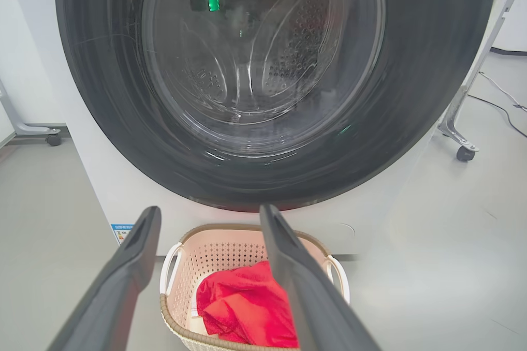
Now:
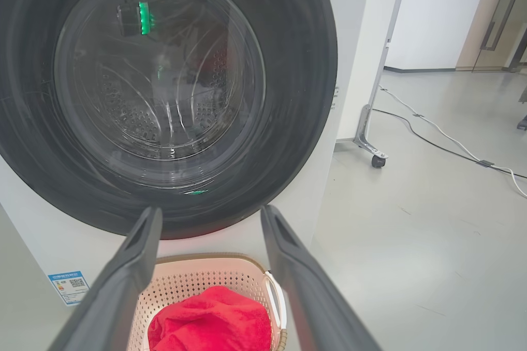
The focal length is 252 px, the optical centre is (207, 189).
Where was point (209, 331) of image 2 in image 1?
[261, 303]
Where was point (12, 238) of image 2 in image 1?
[76, 186]
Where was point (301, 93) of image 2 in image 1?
[417, 57]
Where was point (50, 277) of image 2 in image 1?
[113, 226]
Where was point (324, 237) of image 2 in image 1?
[391, 229]
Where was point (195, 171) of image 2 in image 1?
[269, 139]
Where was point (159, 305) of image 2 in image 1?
[209, 269]
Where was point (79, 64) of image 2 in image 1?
[167, 8]
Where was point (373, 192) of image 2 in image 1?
[455, 188]
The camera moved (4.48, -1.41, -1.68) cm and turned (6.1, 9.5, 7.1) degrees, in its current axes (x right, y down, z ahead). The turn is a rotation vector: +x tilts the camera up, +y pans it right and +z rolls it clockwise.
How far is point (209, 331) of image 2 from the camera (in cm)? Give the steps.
In image 1: (261, 303)
Lens distortion: small
Without the rotation = (261, 303) rotated by (-6.1, -9.5, -7.1) degrees = (236, 328)
Disparity in x = 236 - 209 = 27 px
Pixels from centre = 236 - 207 = 29 px
Depth = (focal length * move right - pixels from centre * move ahead) / disparity = (252 * 4.48 - 29 * (-1.68)) / 27 = (1128.96 - (-48.72)) / 27 = 1177.68 / 27 = 43.6 cm
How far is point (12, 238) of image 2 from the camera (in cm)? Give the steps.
In image 1: (76, 186)
Lens distortion: too large to triangulate
Depth ~ 80.5 cm
